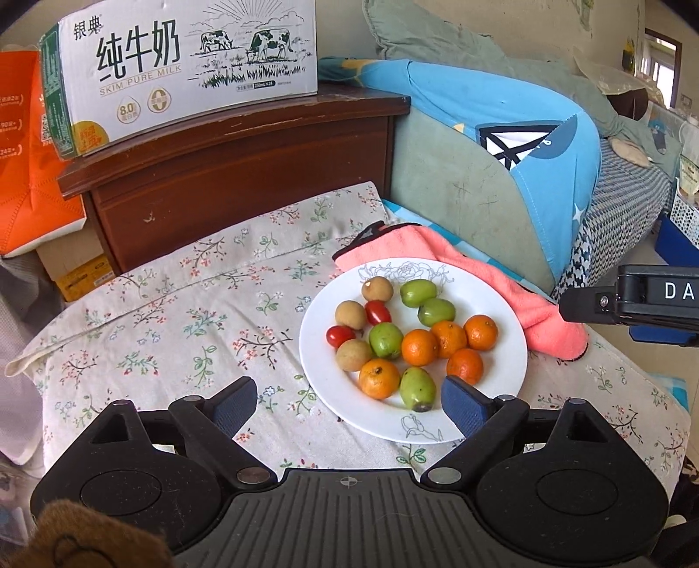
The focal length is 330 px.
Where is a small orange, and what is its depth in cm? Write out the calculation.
Position in the image: (450, 336)
Edges: (444, 320), (454, 352)
Size in pixels = √((454 − 444)² + (352 − 320)²) = 34 px
Actual size ≈ 2.8 cm
Distance = focal length × actual size / size in pixels = 330 × 2.8 / 34 = 27.2 cm
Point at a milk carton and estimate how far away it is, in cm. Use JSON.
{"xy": [125, 67], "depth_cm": 24.1}
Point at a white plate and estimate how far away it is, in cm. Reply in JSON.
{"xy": [387, 419], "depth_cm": 23.2}
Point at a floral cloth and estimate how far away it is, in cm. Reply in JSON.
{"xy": [212, 312], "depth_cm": 32.8}
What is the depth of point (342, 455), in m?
0.219
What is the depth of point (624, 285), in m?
0.108
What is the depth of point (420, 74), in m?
0.395
